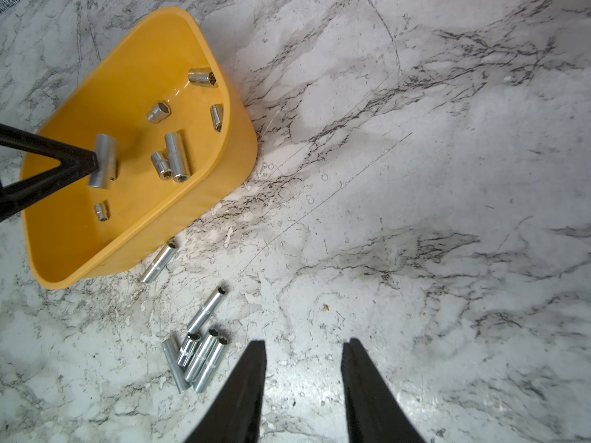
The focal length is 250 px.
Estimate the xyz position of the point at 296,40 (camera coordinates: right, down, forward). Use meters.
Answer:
(0.001, -0.166, 0.240)

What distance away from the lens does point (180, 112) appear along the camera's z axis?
28.1 cm

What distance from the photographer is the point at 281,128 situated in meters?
0.236

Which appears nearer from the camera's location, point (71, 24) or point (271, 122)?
point (271, 122)

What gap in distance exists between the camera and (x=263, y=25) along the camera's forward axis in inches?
10.12

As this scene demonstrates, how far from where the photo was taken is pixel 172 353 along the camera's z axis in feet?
0.794

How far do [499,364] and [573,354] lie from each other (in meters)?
0.039

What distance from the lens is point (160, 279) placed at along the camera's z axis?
269mm

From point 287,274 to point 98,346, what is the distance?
24.3 cm

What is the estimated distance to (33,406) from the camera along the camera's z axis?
317 mm

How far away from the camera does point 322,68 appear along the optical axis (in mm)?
226

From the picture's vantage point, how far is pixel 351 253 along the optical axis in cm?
19.9

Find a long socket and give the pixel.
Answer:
(103, 161)

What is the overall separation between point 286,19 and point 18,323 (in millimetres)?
493

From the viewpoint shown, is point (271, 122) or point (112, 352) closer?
point (271, 122)

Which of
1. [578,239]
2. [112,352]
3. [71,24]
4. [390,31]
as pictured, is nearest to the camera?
[578,239]

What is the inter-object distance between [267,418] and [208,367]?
0.212 feet

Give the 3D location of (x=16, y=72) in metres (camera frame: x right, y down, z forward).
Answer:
(-0.484, -0.241, 0.444)
